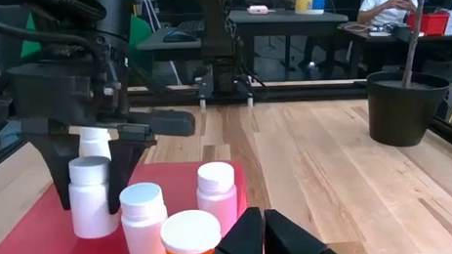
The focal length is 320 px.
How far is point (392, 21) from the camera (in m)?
3.132
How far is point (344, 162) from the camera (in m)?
0.475
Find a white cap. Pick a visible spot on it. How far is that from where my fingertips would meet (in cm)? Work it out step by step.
Where the fingertips would meet: pixel (266, 221), depth ≈ 10.9 cm
White cap: pixel (189, 229), depth ≈ 24.1 cm
Forward = object depth − fingertip depth = 24.1 − 10.9 = 13.2 cm
Right of the fingertips ≈ -4.6 cm
Down from the fingertips ≈ 2.8 cm
Straight-line distance = √(forward² + right² + down²) = √(13.2² + (-4.6)² + 2.8²) = 14.3 cm
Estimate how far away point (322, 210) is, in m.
0.372
